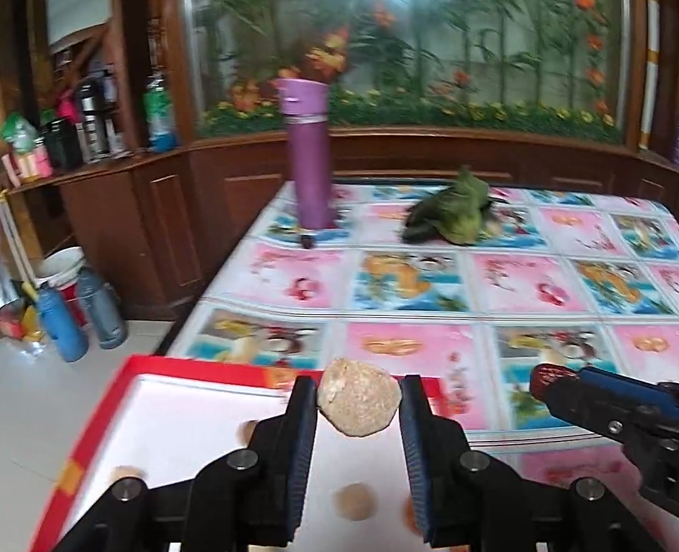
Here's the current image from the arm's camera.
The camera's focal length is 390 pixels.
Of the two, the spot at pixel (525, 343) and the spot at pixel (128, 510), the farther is the spot at pixel (525, 343).
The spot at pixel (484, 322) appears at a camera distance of 367 mm.
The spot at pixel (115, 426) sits 254 mm from the camera.
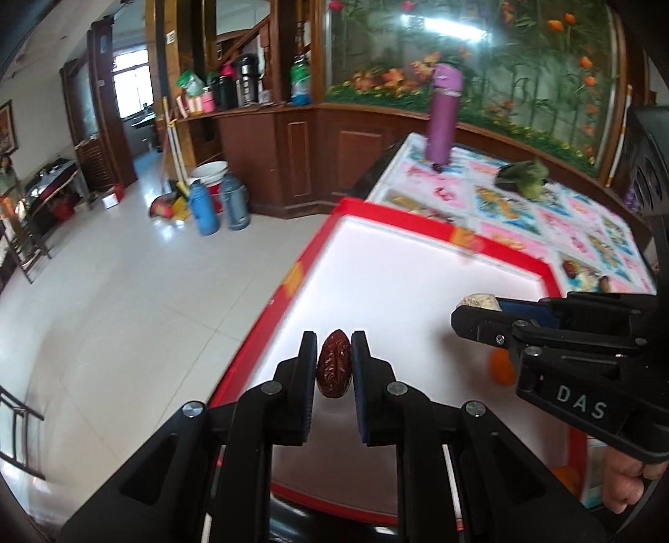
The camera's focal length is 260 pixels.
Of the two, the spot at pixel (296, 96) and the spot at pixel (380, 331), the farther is the spot at pixel (296, 96).
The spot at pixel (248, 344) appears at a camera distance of 148 mm.
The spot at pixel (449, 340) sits 180 mm from the camera.
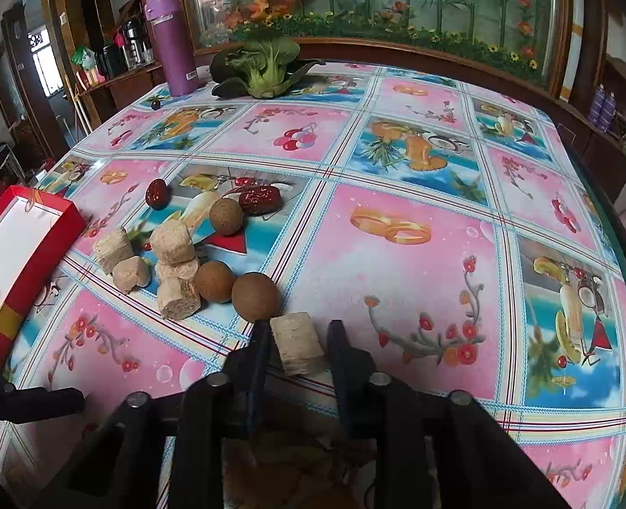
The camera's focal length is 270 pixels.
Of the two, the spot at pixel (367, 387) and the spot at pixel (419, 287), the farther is the spot at pixel (419, 287).
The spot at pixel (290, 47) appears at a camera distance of 292 mm.
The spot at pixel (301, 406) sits 106 mm from the camera.
